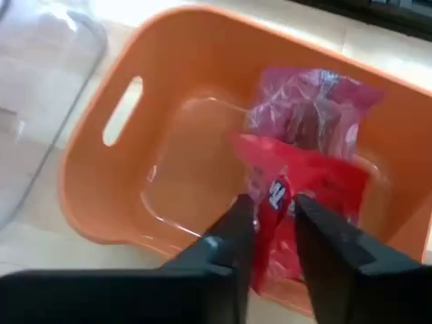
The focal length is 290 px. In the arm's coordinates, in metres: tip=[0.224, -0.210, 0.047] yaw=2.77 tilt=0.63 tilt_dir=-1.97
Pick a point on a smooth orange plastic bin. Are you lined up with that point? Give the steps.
Smooth orange plastic bin: at (159, 202)
Going straight down, the gripper lands at: (280, 210)
Offset right in the image ≈ -0.060 m
Offset up in the image ≈ 0.008 m
Image right, in the arm's axes = (cos(yaw), sin(yaw)) = (cos(2.77), sin(2.77)) = (-0.932, 0.363)
Image up, in the arm's axes = (-sin(yaw), cos(yaw)) = (-0.363, -0.932)
Move = offset right × image right + offset up × image up = -0.060 × (-0.932, 0.363) + 0.008 × (-0.363, -0.932) = (0.053, -0.029) m
New position = tip + move = (0.224, -0.210) + (0.053, -0.029) = (0.277, -0.239) m
Length of the move = √(0.053² + (-0.029)²) = 0.060 m
Lined up (within 0.02 m)? 0.060 ≥ 0.02, so no
